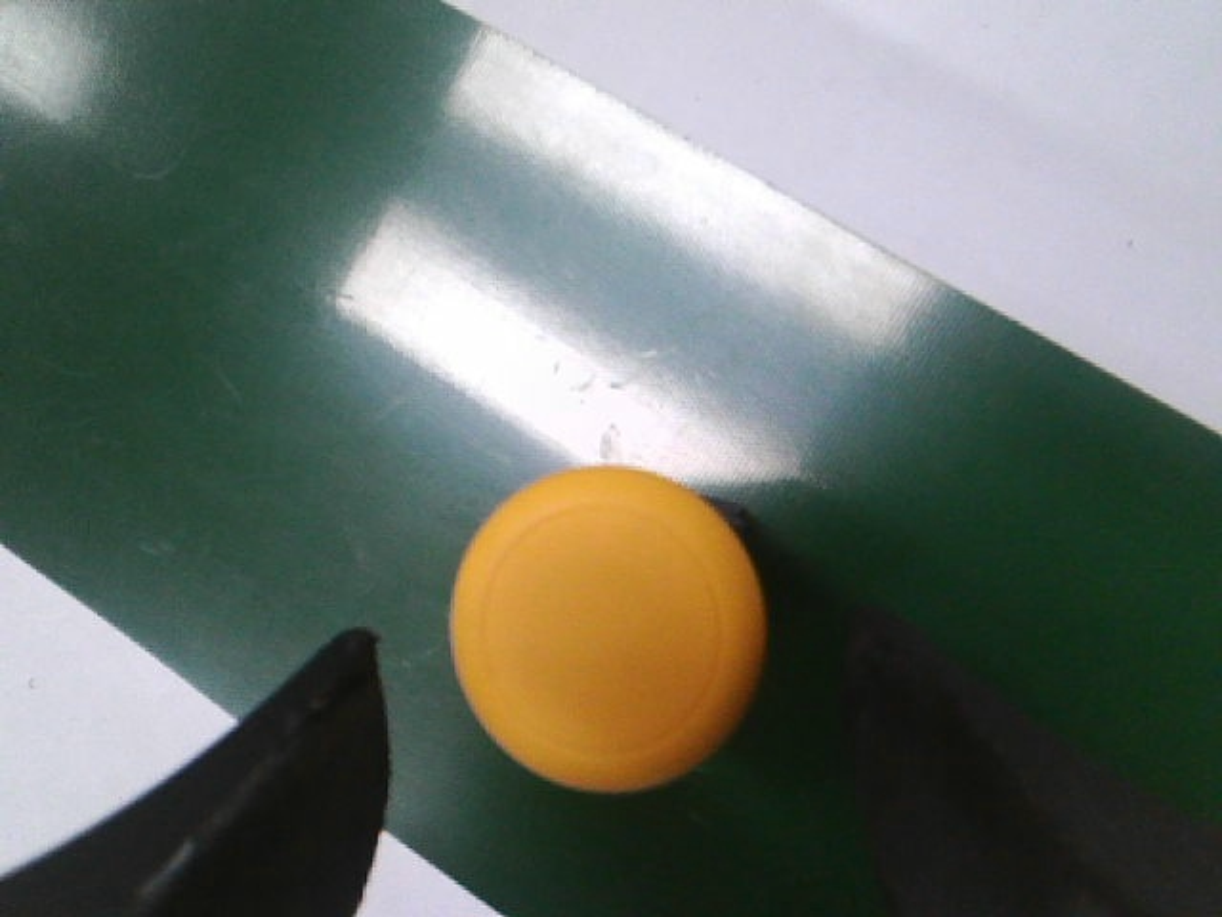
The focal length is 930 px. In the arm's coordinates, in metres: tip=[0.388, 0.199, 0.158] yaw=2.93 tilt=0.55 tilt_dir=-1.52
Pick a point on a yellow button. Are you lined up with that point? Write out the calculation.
Yellow button: pixel (608, 629)
Where the gripper would land: (622, 692)
Error right in the picture: about 0.000 m
Error up in the picture: about 0.008 m
Picture right, in the arm's axes = (cos(yaw), sin(yaw)) = (cos(2.93), sin(2.93)) = (-0.978, 0.210)
Picture up, in the arm's axes = (-sin(yaw), cos(yaw)) = (-0.210, -0.978)
Move = error right * picture right + error up * picture up = 0.000 * (-0.978, 0.210) + 0.008 * (-0.210, -0.978) = (-0.002, -0.008) m
Target = tip + move = (0.388, 0.199) + (-0.002, -0.008) = (0.386, 0.191) m
Distance to move = sqrt((-0.002)^2 + (-0.008)^2) = 0.008 m
Lined up (within 0.02 m)? 0.008 < 0.02, so yes
